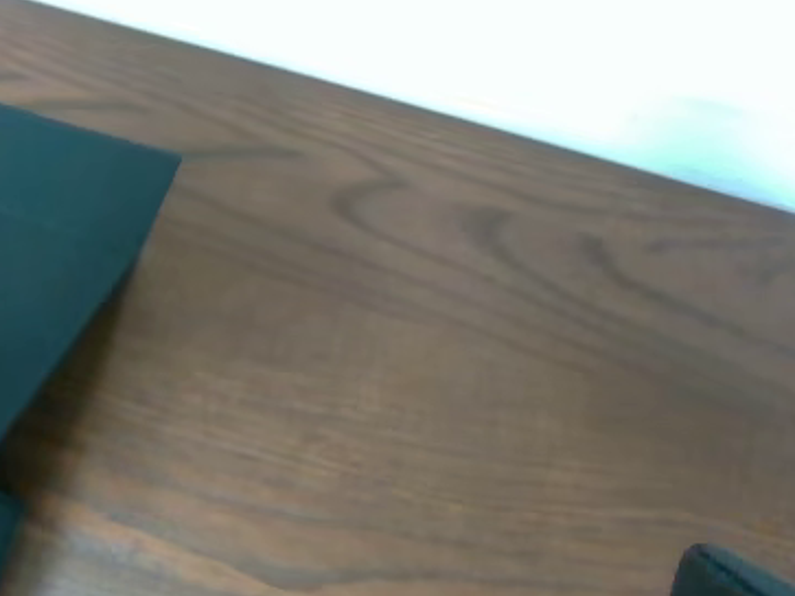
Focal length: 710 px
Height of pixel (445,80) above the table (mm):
17
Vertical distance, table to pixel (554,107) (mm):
18
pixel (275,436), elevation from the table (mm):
0
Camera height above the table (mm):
415
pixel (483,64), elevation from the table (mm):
37
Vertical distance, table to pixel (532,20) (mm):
79
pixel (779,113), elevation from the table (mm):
61
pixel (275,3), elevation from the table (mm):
42
